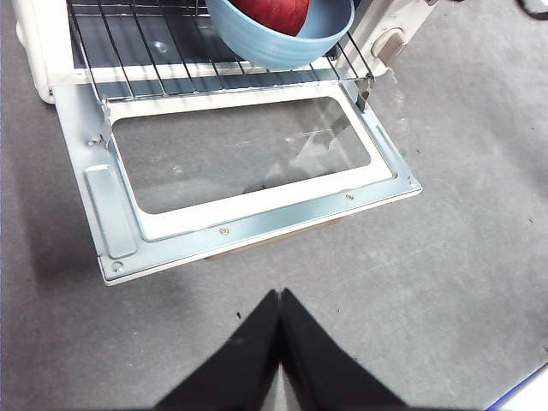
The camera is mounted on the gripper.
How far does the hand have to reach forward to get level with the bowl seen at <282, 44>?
21.1 cm.
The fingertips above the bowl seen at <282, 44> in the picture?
No.
